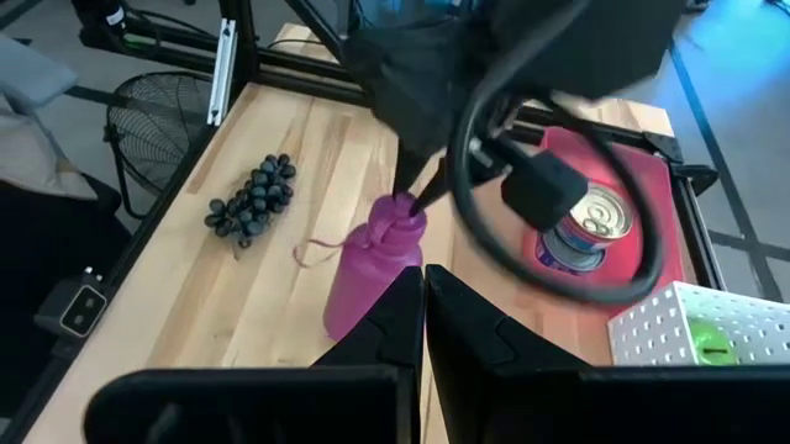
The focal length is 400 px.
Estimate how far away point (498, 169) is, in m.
0.253
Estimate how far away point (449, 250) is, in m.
0.535
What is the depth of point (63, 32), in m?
1.895
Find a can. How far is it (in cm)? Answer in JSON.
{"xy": [596, 223], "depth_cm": 49.3}
